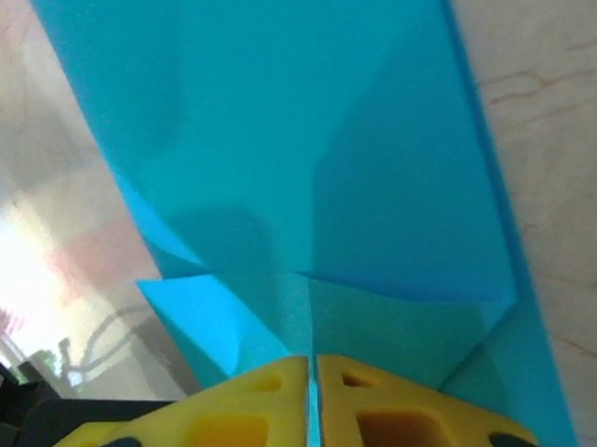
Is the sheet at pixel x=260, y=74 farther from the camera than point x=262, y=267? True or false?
False

